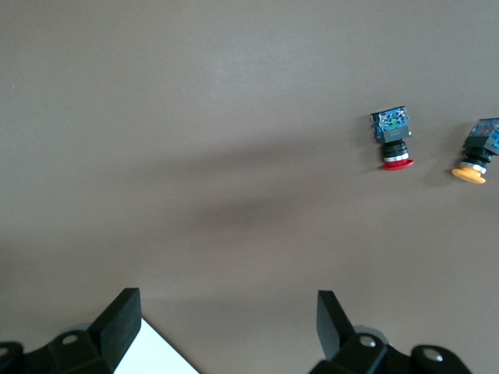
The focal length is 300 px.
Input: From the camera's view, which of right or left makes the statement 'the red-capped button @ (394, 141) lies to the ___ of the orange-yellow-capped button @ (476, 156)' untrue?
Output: Right
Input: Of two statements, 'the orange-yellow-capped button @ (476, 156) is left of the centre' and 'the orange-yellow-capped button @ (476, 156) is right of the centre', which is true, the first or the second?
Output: The second
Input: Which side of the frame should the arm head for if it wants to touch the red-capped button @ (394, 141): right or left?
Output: Right
